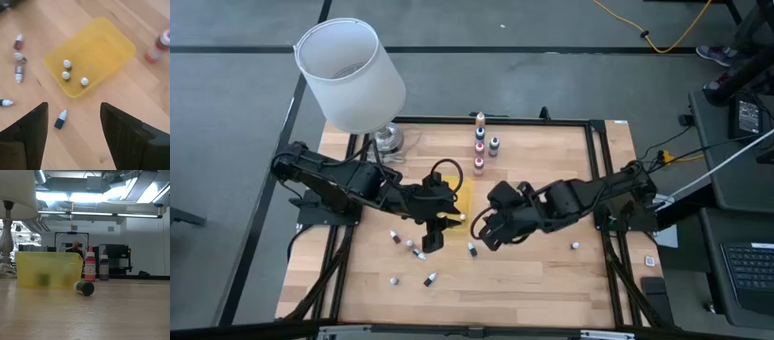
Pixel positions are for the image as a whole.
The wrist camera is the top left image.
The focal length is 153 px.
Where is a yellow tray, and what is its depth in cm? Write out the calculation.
Pixel: (101, 45)
Opposite edges: (57, 80), (122, 33)
Span in the image = √((122 - 57)² + (80 - 33)²) = 80 px
Actual span ≈ 22.3 cm
Distance = focal length · actual span / span in the image = 153 · 22.3 / 80 = 42.6 cm
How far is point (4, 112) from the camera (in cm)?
41.8
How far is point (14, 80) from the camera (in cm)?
43.8
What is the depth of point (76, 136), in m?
0.373
